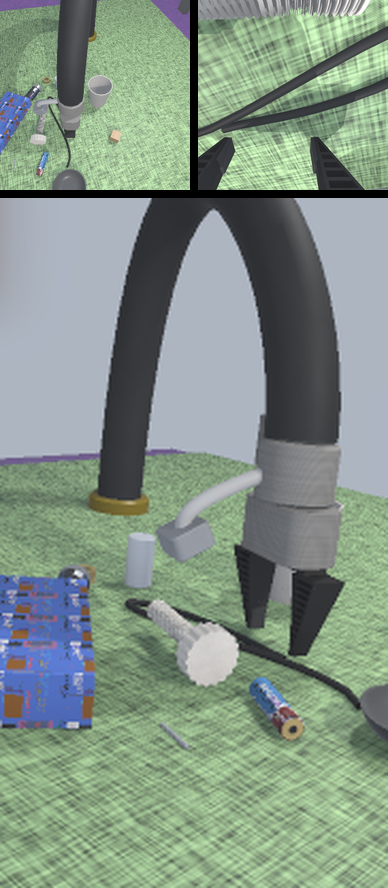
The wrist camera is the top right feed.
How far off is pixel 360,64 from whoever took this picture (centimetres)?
~8.4 cm
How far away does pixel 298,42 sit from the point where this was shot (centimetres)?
~8.0 cm
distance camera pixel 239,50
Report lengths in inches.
~3.3 in
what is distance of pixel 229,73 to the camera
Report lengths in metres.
~0.090 m
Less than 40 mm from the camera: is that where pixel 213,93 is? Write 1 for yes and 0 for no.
0
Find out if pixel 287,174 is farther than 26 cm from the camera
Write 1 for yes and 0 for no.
0
